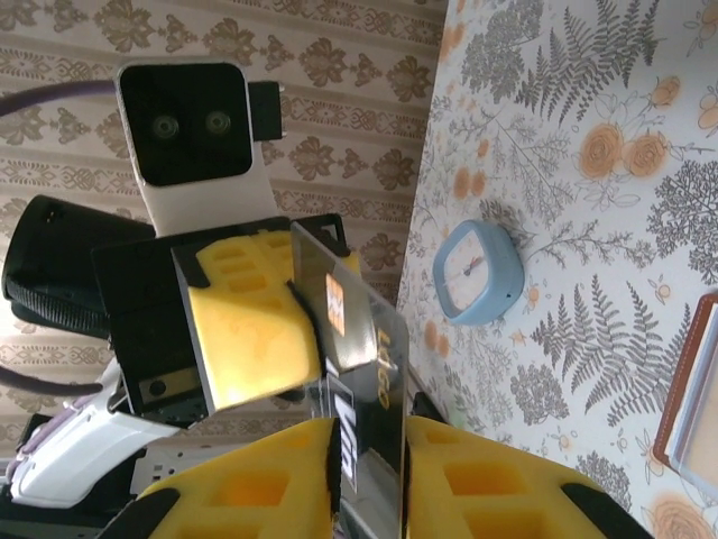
Prompt: quick q: the point at (x=489, y=39) farther from cam than the small blue clock seen at (x=479, y=270)? (yes/no)
Response: yes

Prompt: Which is closest to the camera between the point at (x=314, y=422) and the point at (x=431, y=340)?
Response: the point at (x=314, y=422)

Prompt: Which is farther from the spot the photo was taken from, the dark credit card seen at (x=362, y=327) or the point at (x=683, y=96)?
Response: the point at (x=683, y=96)

Prompt: Compute the depth of the point at (x=281, y=145) in camera coordinates. (Unit: cm)
Response: 67.4 cm

